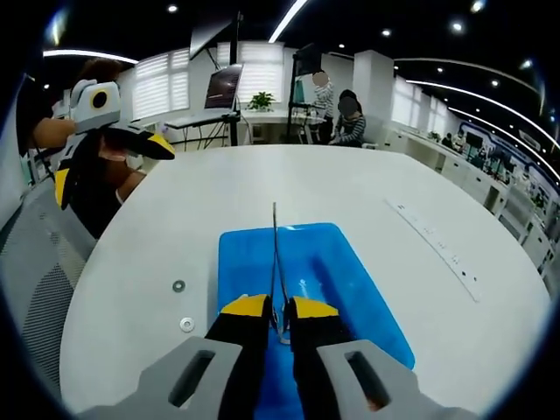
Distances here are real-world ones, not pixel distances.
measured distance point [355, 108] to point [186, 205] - 202.6 cm
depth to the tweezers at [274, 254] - 19.5 cm
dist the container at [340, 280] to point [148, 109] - 500.9 cm
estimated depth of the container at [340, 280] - 17.2 cm
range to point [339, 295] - 17.0 cm
